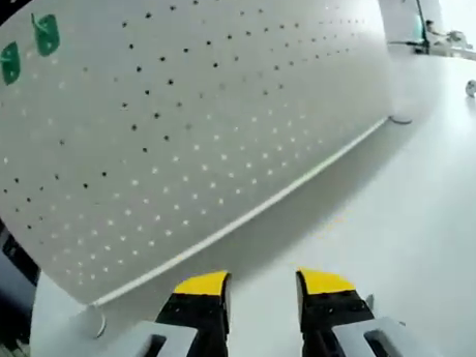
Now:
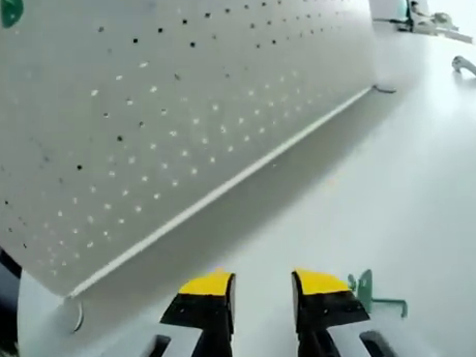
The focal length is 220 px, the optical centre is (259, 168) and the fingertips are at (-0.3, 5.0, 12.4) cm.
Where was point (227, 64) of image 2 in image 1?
[247, 84]
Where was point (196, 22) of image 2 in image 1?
[218, 43]
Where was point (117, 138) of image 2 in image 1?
[142, 149]
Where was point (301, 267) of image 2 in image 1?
[306, 267]
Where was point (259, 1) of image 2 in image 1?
[277, 23]
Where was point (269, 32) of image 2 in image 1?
[287, 54]
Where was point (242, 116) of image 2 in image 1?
[260, 134]
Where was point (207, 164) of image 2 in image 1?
[227, 178]
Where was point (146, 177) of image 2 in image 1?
[167, 188]
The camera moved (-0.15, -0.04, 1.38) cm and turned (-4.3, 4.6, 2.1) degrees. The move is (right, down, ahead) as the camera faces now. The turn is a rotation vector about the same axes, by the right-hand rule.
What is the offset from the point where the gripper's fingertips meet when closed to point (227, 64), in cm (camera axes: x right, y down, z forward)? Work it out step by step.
Match in image 1: (247, 84)
Lens distortion: too large to triangulate
Estimated depth ≈ 21.6 cm
Right of the camera ≈ -3.5 cm
Down from the camera ≈ -11.1 cm
Offset = (right, down, depth) − fingertips = (-3.5, -11.1, 21.6) − (-0.3, 5.0, 12.4) = (-3.2, -16.1, 9.2) cm
Between the fingers? no
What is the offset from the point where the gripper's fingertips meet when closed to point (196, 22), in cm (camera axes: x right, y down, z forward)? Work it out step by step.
Match in image 1: (218, 43)
Lens distortion: too large to triangulate
Estimated depth ≈ 17.6 cm
Right of the camera ≈ -6.3 cm
Down from the camera ≈ -14.4 cm
Offset = (right, down, depth) − fingertips = (-6.3, -14.4, 17.6) − (-0.3, 5.0, 12.4) = (-6.0, -19.4, 5.2) cm
Between the fingers? no
